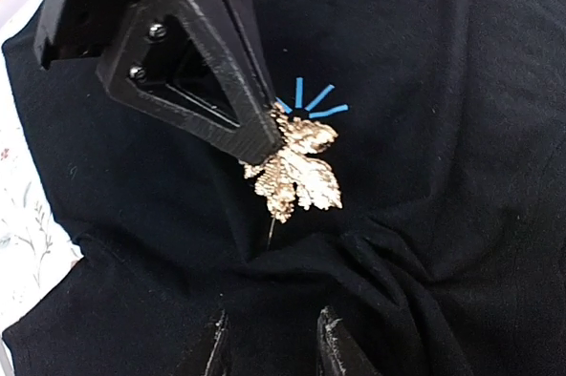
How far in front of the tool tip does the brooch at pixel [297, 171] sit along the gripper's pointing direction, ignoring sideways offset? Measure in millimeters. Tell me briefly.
38 millimetres forward.
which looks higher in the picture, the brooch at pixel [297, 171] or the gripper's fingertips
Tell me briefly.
In the picture, the brooch at pixel [297, 171] appears higher than the gripper's fingertips.
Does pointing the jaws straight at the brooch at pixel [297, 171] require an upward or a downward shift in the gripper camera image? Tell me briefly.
Looks like up.
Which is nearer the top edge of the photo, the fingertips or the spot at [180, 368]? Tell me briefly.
The fingertips are closer to the top edge than the spot at [180, 368].
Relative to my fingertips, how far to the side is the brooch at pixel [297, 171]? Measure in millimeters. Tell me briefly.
Estimate: 9 millimetres right.
